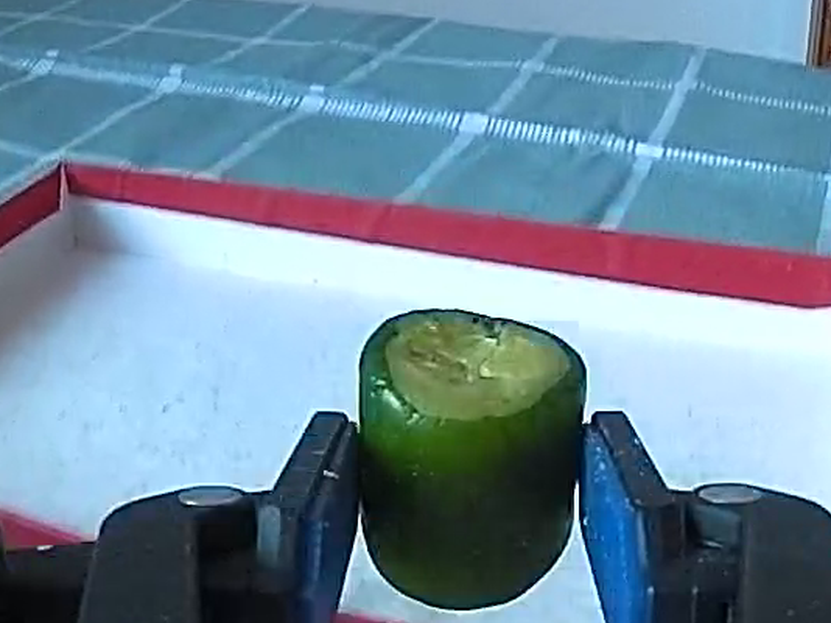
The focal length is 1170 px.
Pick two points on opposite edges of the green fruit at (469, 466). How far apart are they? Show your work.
Real size ≈ 3.4 cm
Endpoints: (466, 608), (474, 316)
Size in the image = √((474 − 466)² + (608 − 316)²) = 292 px
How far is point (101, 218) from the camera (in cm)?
43.1
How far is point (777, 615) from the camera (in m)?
0.074
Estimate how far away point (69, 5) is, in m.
0.785
